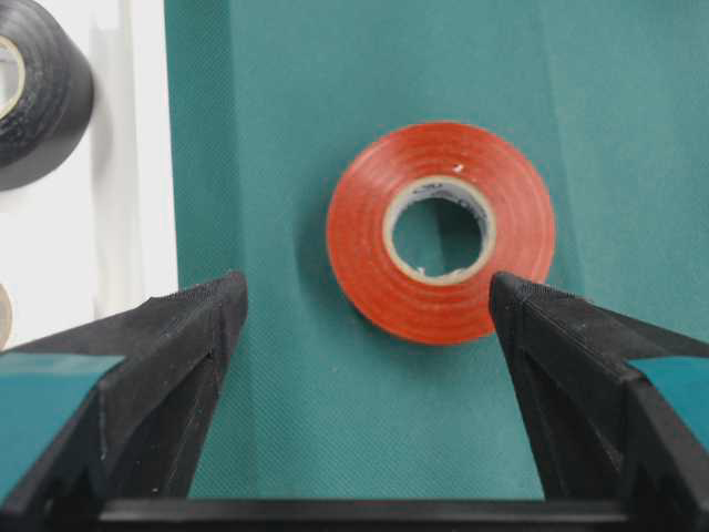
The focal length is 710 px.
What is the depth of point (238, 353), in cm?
24.2
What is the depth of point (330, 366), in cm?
24.0
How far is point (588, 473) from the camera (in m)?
0.121
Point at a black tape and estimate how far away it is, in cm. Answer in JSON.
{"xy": [42, 128], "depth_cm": 23.9}
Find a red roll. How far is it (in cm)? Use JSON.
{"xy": [459, 163], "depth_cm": 23.2}
